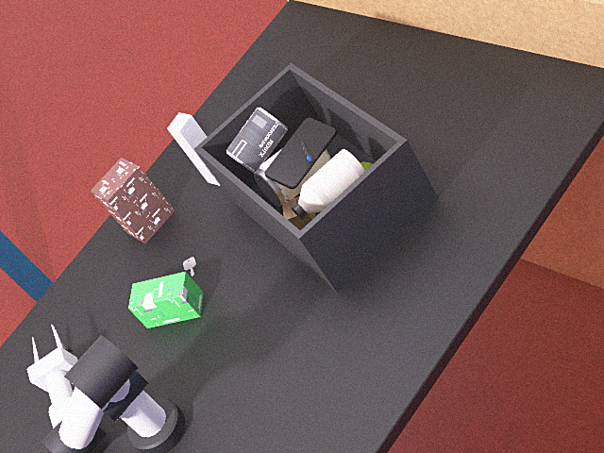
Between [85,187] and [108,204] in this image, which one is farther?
[85,187]

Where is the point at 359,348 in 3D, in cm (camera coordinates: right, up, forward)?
(10.0, -21.4, 200.7)

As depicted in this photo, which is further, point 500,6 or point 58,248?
point 58,248

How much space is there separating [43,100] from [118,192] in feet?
7.712

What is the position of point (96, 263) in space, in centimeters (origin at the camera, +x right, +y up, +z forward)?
(-43.5, -7.9, 243.3)

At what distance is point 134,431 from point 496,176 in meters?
0.806

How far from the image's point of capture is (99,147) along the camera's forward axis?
4189mm

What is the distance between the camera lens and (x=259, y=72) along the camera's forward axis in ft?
8.514

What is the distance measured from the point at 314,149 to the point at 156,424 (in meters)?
0.589

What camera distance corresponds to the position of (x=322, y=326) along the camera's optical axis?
2072mm

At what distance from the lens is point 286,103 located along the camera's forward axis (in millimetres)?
2314

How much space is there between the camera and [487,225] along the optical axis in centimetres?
205.3

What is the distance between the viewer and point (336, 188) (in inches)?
82.19

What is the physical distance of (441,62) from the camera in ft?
7.745

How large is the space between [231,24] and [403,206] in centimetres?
237.0

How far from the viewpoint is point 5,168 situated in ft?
14.305

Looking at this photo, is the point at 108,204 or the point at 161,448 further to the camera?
the point at 108,204
